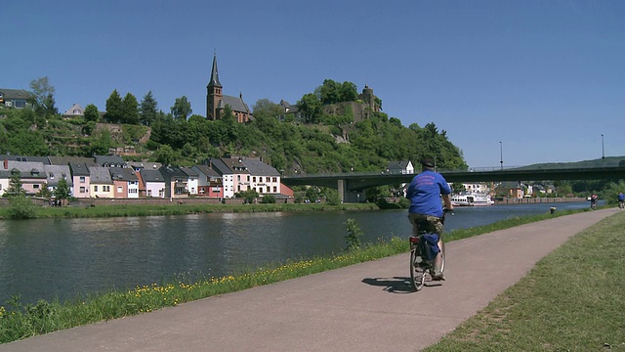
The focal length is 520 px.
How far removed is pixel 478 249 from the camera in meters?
14.5

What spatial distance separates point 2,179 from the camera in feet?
240

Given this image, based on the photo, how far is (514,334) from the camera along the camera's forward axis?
561 centimetres

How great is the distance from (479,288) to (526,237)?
10859 mm

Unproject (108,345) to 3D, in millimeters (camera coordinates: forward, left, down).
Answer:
(5668, 2230, 1855)

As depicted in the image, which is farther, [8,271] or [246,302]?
[8,271]

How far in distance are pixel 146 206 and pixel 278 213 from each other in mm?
17801

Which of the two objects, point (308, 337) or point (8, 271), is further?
point (8, 271)

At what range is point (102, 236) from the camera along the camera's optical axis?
127 feet

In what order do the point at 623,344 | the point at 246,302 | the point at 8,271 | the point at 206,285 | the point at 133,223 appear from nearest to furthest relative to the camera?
the point at 623,344 < the point at 246,302 < the point at 206,285 < the point at 8,271 < the point at 133,223

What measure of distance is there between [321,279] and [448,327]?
14.0 feet

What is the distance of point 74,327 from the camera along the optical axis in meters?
6.77

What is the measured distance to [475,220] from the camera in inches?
2189

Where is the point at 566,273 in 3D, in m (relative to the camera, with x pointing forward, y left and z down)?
(9.45, -4.64, 1.77)

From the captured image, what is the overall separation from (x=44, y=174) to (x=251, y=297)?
80.5 m

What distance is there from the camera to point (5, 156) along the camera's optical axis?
3061 inches

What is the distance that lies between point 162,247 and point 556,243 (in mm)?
22922

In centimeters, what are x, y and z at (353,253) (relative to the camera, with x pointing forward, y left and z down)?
(1584, -124, 238)

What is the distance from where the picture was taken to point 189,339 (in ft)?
19.2

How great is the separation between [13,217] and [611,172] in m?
71.3

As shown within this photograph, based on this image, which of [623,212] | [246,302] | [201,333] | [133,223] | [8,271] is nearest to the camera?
[201,333]

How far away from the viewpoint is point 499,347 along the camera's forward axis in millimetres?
5188

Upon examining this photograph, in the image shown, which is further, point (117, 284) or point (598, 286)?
point (117, 284)
